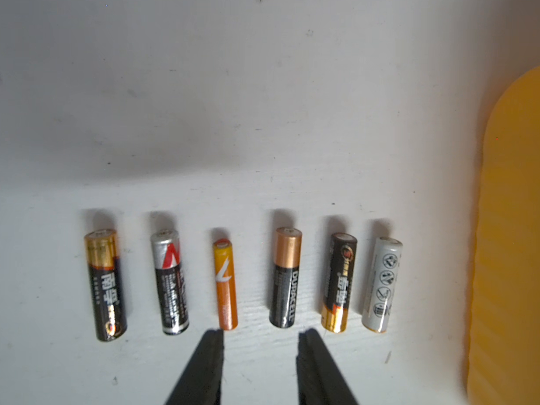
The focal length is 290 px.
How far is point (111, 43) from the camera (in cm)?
13.5
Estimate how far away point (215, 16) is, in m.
0.140
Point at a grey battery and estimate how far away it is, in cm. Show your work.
Pixel: (388, 248)
Edge pixels: (373, 330), (390, 238)
Apparent span = √((390 − 373)² + (330 − 238)²) = 94 px
Physical span ≈ 5.0 cm
Depth = focal length × physical span / apparent span = 290 × 5.0 / 94 = 15.4 cm
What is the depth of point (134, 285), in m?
0.152
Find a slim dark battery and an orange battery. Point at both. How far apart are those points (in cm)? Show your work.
Slim dark battery: at (102, 240), depth ≈ 13.6 cm
Orange battery: at (224, 268), depth ≈ 14.9 cm
Gap in the image plane ≈ 5.7 cm
Depth gap = 14.9 − 13.6 = 1.3 cm
Straight-line distance = √(gap in the image plane² + depth gap²) = √(5.7² + 1.3²) = 5.8 cm
